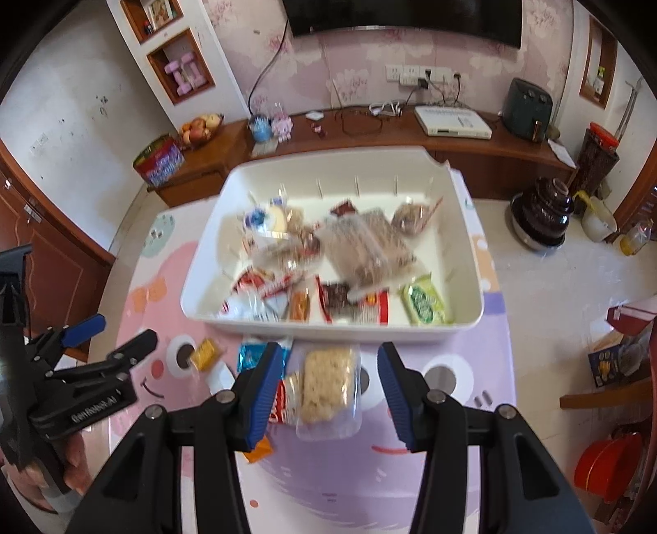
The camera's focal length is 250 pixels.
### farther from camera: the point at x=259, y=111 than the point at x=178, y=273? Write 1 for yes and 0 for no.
1

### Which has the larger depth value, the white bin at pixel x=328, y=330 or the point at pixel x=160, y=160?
the point at pixel x=160, y=160

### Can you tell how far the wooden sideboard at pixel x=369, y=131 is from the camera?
37.2 inches

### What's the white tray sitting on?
a table with a colorful cartoon cover

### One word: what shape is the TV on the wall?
rectangular

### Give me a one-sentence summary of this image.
Black gripper jaws with blue tips reach toward a table where a white tray holds packaged snacks, with more packets in front of it, in a living room with a TV on the wall.

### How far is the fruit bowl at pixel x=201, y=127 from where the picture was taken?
35.4 inches

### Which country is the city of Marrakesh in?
Morocco

